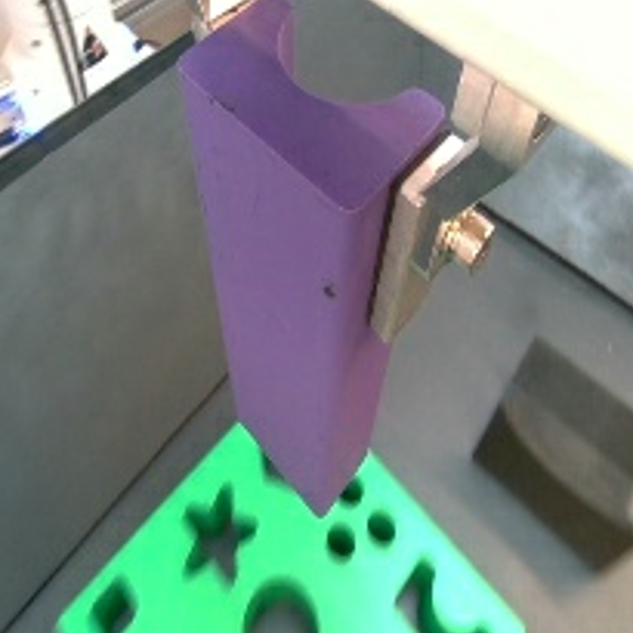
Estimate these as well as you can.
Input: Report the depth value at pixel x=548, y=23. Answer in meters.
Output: 0.066
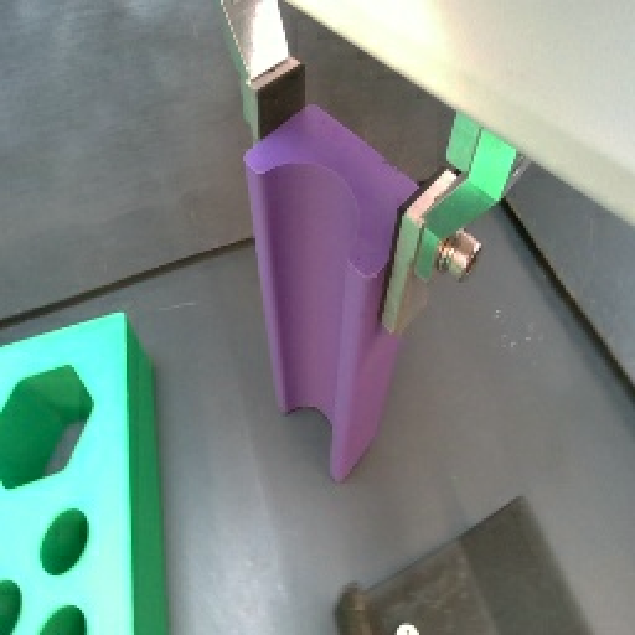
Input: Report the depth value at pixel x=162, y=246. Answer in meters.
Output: 0.298
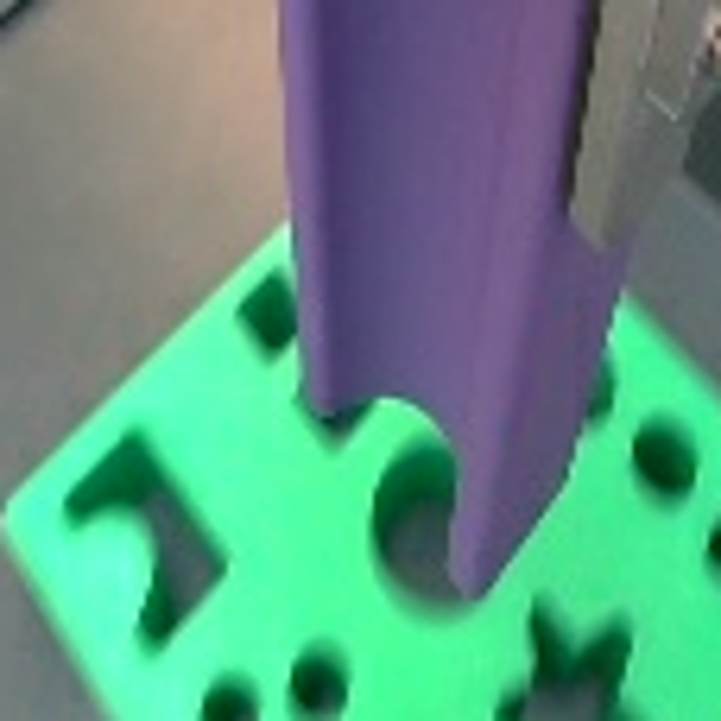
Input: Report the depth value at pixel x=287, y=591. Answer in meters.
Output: 0.374
